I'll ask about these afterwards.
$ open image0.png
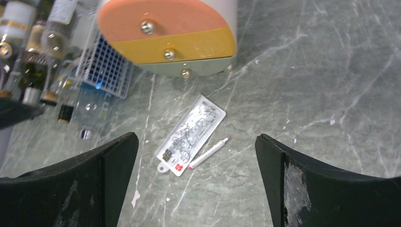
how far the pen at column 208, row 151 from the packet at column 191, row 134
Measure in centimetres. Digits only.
5.5
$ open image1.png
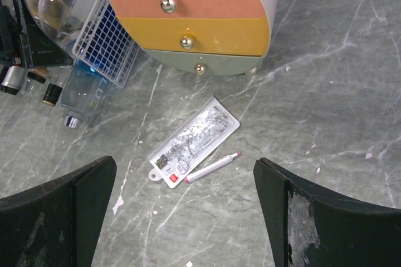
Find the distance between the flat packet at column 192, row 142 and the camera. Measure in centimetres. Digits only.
45.7
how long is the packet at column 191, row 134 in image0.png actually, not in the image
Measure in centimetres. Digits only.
17.7
